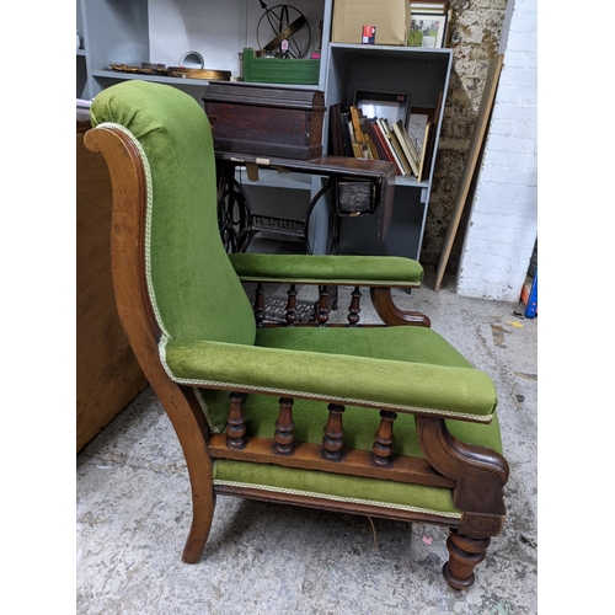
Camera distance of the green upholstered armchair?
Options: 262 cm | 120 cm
120 cm
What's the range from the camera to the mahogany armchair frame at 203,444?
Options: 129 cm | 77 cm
129 cm
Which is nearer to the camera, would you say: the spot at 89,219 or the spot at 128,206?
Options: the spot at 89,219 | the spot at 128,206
the spot at 128,206
